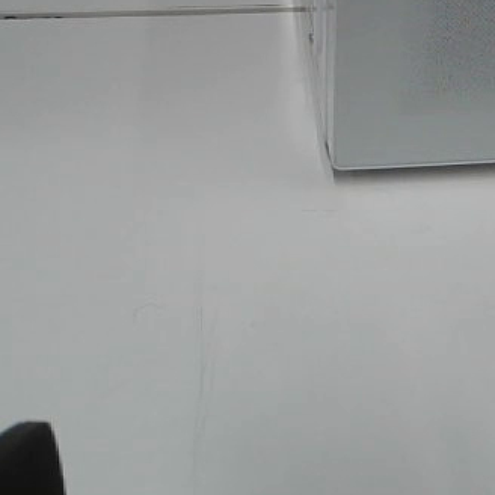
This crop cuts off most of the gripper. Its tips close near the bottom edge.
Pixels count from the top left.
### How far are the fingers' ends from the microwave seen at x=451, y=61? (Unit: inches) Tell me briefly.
Around 15.1 in, I'd say.

